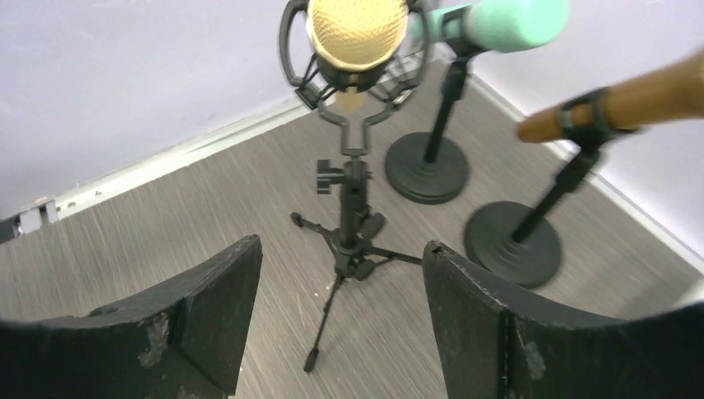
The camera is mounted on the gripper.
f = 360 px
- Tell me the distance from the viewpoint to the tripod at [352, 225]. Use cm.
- Along the camera's viewing axis, the tripod at [352, 225] is 27.1 cm out.
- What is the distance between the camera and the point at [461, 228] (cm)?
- The distance from the camera to the point at [461, 228] is 43.3 cm.
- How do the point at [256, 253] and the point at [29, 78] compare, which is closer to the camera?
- Weighing the point at [256, 253] against the point at [29, 78] for camera distance, the nearer is the point at [256, 253].
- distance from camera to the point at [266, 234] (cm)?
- Looking through the camera, the point at [266, 234] is about 42.3 cm away.
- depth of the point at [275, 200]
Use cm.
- The estimated depth of the point at [275, 200] from the camera is 44.9 cm.
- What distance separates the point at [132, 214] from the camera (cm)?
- The depth of the point at [132, 214] is 43.4 cm.
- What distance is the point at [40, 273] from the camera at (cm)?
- The distance from the camera to the point at [40, 273] is 39.2 cm.
